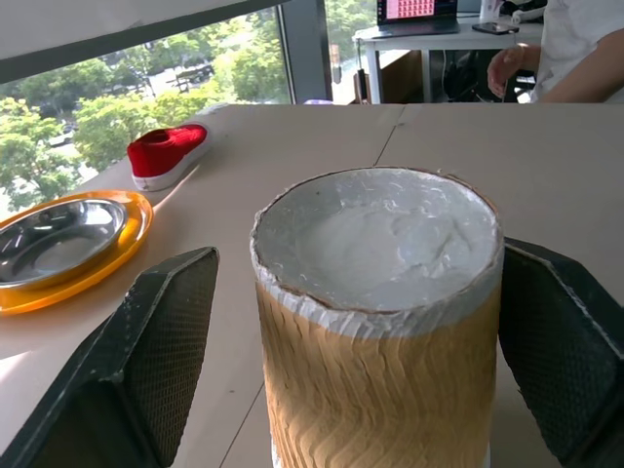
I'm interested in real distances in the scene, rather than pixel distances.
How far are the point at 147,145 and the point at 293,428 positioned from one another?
497 mm

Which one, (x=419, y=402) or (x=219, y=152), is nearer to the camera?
(x=419, y=402)

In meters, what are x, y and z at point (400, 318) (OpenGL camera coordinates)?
(0.014, -0.014, -0.063)

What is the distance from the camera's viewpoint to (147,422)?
0.06m

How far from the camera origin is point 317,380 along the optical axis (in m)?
0.07

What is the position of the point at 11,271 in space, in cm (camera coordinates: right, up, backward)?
(-28.0, -3.3, -35.3)

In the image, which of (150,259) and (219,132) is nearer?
(150,259)

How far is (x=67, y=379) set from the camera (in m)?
0.06

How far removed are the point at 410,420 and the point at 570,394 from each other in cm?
2.7

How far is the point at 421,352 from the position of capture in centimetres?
6.6

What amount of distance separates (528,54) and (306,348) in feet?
3.49

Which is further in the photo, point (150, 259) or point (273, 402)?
point (150, 259)

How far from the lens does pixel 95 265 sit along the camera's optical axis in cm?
35.0

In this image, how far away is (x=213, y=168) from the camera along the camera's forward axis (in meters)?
0.52

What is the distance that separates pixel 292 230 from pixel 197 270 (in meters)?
0.02

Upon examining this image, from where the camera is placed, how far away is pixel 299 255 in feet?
0.27

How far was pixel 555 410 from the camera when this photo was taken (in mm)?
67

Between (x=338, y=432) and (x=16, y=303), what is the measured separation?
0.35 metres

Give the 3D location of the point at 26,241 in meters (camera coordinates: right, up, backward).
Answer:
(-0.292, -0.006, -0.388)

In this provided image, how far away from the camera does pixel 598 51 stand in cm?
76.0

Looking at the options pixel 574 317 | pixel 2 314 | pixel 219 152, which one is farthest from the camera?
pixel 219 152

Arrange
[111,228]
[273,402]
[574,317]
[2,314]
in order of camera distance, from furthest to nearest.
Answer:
[111,228] → [2,314] → [273,402] → [574,317]

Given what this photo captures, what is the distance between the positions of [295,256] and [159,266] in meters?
0.03
